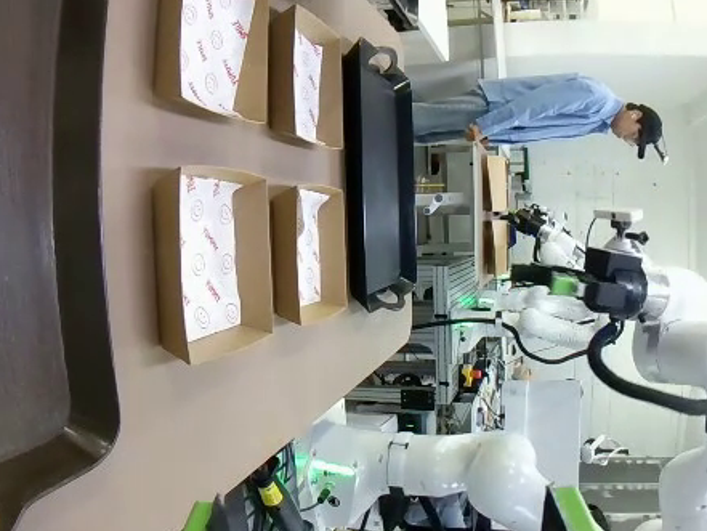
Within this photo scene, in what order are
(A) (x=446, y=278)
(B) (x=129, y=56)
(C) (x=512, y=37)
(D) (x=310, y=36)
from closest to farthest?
1. (B) (x=129, y=56)
2. (D) (x=310, y=36)
3. (A) (x=446, y=278)
4. (C) (x=512, y=37)

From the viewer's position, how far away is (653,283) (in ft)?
2.358

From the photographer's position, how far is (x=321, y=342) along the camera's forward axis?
702mm

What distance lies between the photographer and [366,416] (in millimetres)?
2481

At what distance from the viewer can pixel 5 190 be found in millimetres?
281

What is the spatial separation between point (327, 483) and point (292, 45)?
721 mm

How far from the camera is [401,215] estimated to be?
1.022m

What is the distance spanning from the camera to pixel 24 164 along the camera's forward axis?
293 millimetres

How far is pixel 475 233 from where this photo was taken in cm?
245.7

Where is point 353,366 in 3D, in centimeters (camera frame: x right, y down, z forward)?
(-0.1, 14.0, 80.2)

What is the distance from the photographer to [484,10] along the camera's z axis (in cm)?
419.0

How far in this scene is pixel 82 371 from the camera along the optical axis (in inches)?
12.83

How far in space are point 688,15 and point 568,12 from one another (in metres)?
1.010

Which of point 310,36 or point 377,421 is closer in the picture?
point 310,36

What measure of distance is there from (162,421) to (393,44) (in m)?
0.826

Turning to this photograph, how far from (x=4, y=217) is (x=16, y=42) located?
0.101 m

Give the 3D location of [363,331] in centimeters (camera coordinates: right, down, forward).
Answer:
(1.4, 9.5, 84.2)

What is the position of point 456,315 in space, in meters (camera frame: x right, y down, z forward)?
(0.438, 0.211, 2.449)

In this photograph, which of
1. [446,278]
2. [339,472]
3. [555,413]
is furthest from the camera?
[555,413]

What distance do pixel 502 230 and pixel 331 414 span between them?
181.5 cm

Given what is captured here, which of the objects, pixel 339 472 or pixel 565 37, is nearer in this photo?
pixel 339 472

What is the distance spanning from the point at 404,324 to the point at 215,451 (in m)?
0.617

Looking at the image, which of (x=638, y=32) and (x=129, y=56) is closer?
(x=129, y=56)
